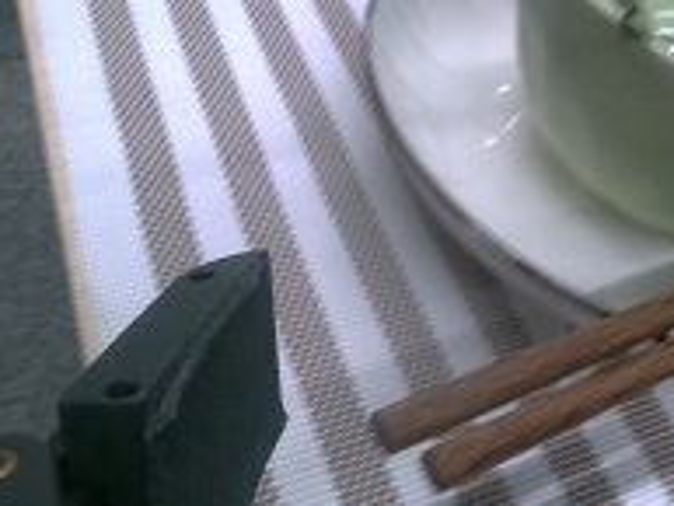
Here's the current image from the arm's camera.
| white saucer (x, y) | (462, 78) |
